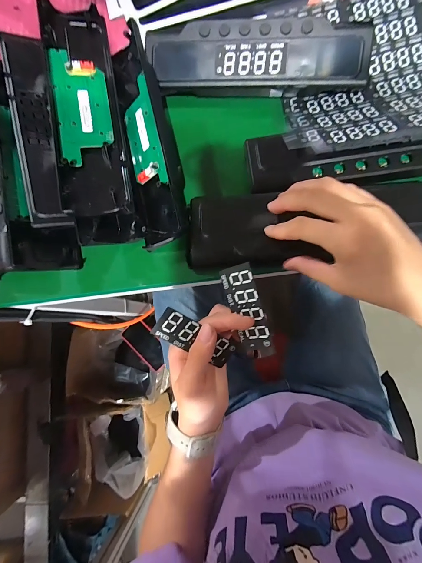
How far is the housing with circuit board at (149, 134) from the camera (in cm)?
29.0
